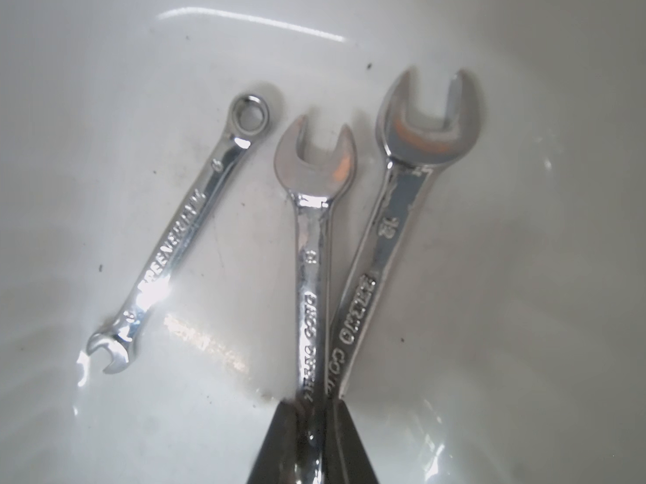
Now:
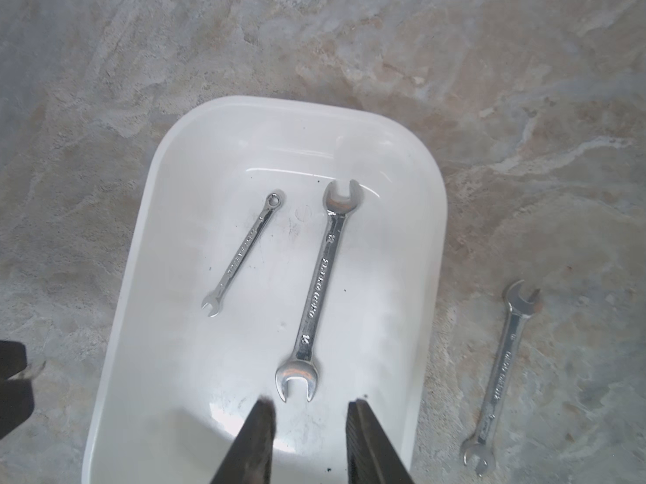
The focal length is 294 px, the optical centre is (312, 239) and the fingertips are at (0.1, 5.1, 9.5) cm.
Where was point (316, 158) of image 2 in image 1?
[367, 2]
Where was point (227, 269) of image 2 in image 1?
[141, 276]
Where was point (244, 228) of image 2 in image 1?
[176, 179]
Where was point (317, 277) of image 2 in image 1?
[340, 315]
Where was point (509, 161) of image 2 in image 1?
out of view
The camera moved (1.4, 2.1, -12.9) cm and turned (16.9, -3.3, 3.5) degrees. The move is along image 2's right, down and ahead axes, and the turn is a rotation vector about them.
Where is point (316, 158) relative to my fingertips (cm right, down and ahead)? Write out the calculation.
Same point in image 1: (367, 2)
Lens distortion: small
Without the rotation = (367, 2) rotated by (-16.9, 3.3, -3.5) degrees = (364, 116)
Disparity in x = 364 - 316 = 48 px
Pixels from centre = 364 - 312 = 52 px
Depth = (focal length · move right - pixels from centre · move ahead) / disparity = (294 · 1.4 - 52 · (-12.9)) / 48 = (411.6 - (-670.8)) / 48 = 1082.4 / 48 = 22.6 cm
Right of the camera ≈ 0.3 cm
Down from the camera ≈ -5.8 cm
From the fingertips = (right, down, depth) - fingertips = (0.3, -5.8, 22.6) - (0.1, 5.1, 9.5) = (0.2, -10.9, 13.1) cm
Between the fingers? no
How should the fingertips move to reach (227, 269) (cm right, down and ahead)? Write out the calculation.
Same point in image 1: (141, 276)
Lens distortion: small
Without the rotation = (141, 276) rotated by (-16.9, 3.3, -3.5) degrees = (154, 378)
Disparity in y = 378 - 269 = 109 px
Pixels from centre = 378 - 239 = 139 px
Depth = (focal length · move down - pixels from centre · move ahead) / disparity = (294 · 2.1 - 139 · (-12.9)) / 109 = (617.4 - (-1793.1)) / 109 = 2410.5 / 109 = 22.1 cm
Right of the camera ≈ -6.4 cm
Down from the camera ≈ 2.1 cm
From the fingertips = (right, down, depth) - fingertips = (-6.4, 2.1, 22.1) - (0.1, 5.1, 9.5) = (-6.5, -3.0, 12.6) cm
Between the fingers? no
